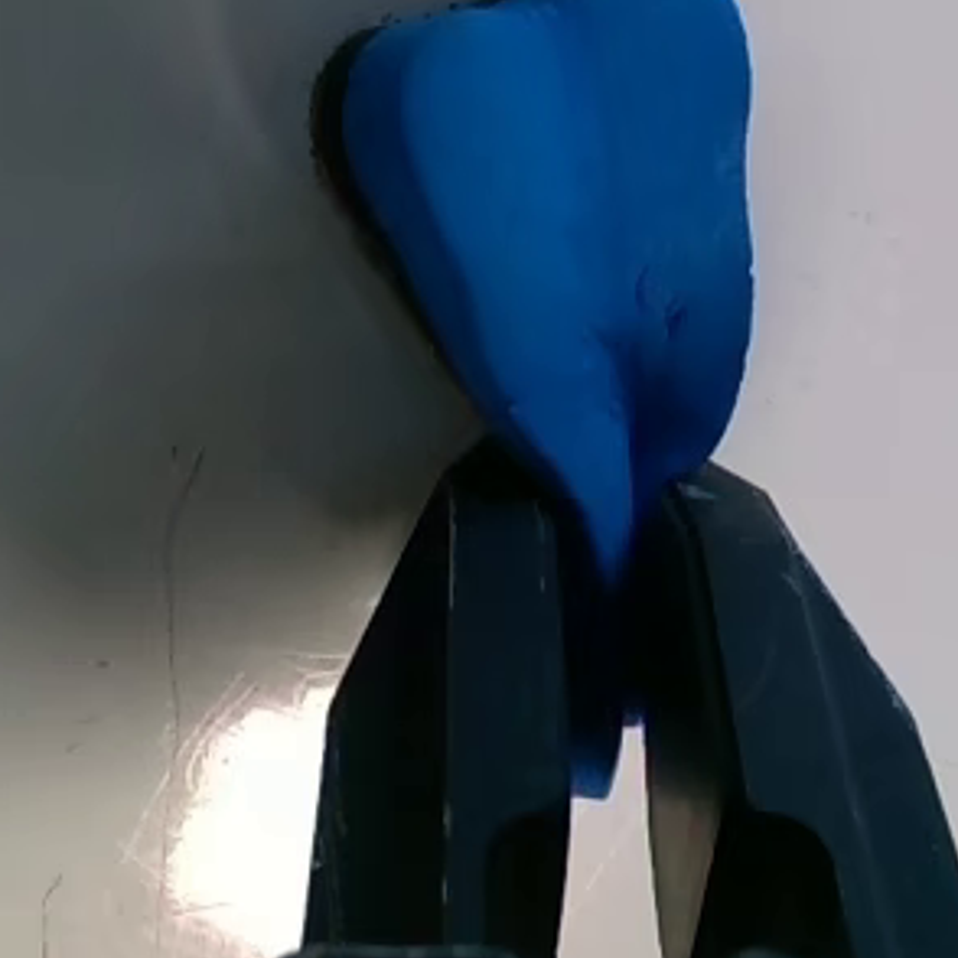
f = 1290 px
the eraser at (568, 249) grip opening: 3.1cm
